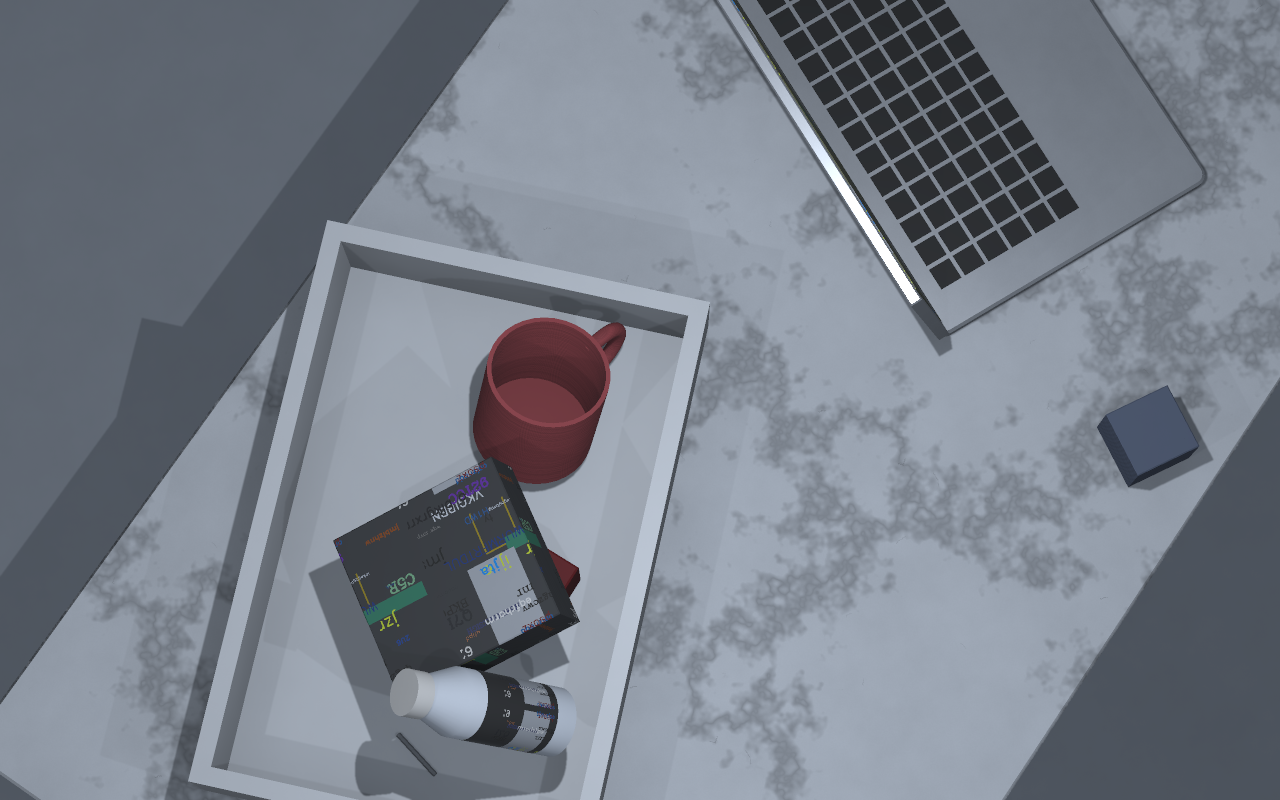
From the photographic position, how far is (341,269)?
2137 mm

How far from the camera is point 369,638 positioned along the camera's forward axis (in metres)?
2.127

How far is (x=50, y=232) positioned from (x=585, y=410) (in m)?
1.048

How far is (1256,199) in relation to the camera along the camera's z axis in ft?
7.175

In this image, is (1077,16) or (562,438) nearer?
(562,438)

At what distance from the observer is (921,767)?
2111 millimetres

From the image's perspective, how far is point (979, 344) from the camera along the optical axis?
216.8 centimetres

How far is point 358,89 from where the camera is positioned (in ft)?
10.049

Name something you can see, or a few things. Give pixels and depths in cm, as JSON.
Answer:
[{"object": "box", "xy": [457, 575], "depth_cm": 202.4}, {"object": "block", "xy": [1147, 436], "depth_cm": 210.8}]

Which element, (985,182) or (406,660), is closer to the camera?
(406,660)

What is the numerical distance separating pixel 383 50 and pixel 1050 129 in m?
1.043

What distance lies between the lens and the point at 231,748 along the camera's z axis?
2108mm

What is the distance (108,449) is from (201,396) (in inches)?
3.94

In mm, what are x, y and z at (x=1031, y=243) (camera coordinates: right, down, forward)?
(267, -107, 2169)

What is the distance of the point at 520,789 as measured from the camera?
210.6cm

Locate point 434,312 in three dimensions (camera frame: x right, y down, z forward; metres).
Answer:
(-0.140, -0.060, 2.171)

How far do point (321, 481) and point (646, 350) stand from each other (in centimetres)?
23.8

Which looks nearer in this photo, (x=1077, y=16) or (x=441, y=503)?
(x=441, y=503)
